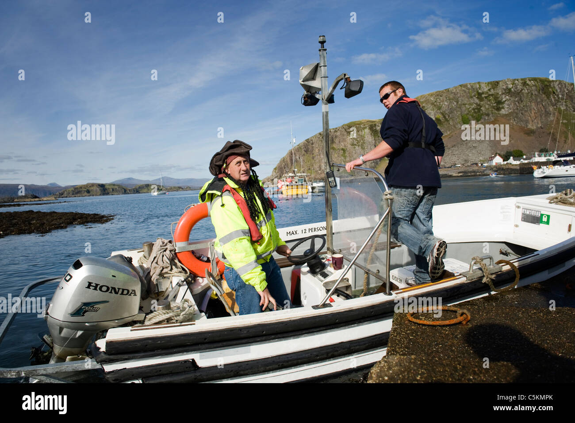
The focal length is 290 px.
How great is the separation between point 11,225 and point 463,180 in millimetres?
77797

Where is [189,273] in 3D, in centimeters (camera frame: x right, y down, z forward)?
(-130, 83, 393)

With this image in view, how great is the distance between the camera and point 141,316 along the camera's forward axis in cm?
296

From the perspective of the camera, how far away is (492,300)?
341cm

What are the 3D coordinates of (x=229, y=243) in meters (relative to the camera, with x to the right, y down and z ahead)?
(-0.48, 0.27, 2.47)

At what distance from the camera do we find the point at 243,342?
99.8 inches

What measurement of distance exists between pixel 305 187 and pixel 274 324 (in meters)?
53.1

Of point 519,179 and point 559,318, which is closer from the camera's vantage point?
point 559,318

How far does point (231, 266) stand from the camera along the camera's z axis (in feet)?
8.87

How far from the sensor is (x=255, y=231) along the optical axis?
105 inches

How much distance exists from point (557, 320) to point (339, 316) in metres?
2.32

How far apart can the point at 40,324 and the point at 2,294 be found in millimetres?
4088

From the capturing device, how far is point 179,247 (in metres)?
4.02

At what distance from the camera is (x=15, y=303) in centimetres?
297

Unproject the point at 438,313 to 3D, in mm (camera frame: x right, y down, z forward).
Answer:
(1581, 1070, 3088)

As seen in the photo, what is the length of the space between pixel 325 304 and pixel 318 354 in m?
0.48

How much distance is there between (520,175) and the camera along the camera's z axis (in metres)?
67.2

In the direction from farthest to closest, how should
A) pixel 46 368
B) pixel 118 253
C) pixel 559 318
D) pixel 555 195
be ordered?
pixel 555 195 → pixel 118 253 → pixel 559 318 → pixel 46 368

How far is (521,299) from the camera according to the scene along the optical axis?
349 centimetres

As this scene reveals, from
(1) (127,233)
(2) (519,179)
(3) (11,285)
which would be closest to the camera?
(3) (11,285)

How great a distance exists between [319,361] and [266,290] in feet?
2.91

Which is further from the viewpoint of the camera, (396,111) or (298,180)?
(298,180)

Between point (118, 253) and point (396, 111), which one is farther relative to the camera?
point (118, 253)
